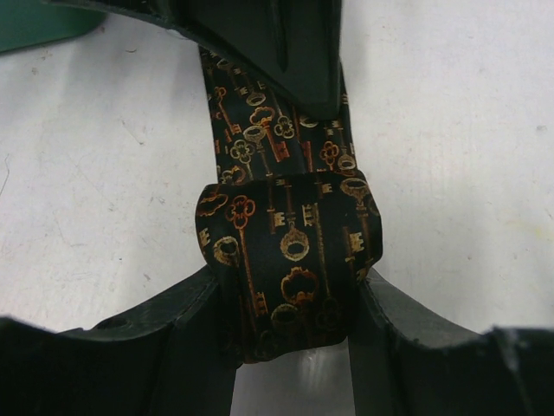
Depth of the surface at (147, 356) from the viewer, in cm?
~6.3 cm

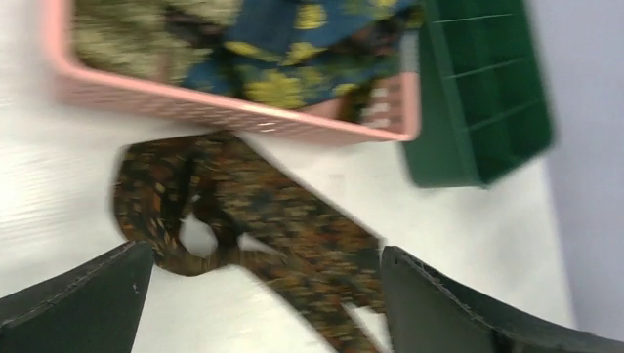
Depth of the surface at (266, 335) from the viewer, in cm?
~35.9 cm

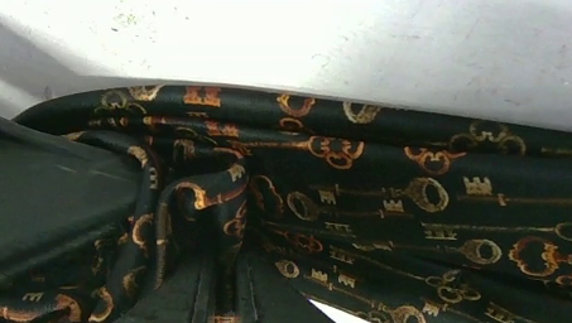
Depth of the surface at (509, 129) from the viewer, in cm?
~10.0 cm

